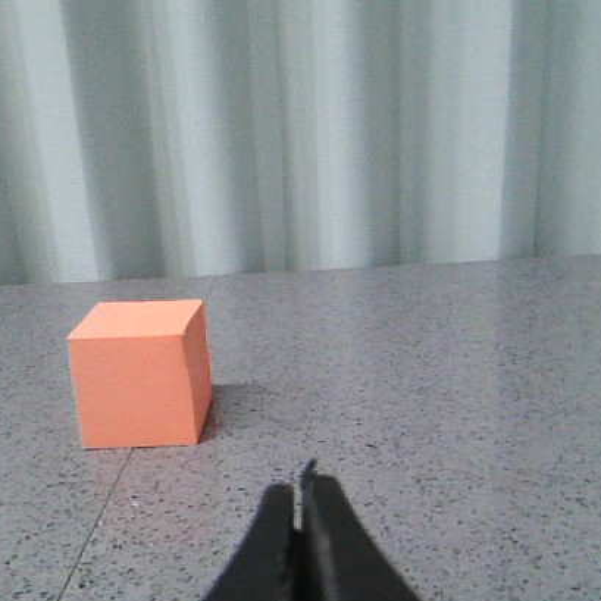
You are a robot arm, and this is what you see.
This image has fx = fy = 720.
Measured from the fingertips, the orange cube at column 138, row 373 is 261 mm away.
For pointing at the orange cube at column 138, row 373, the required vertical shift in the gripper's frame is down.
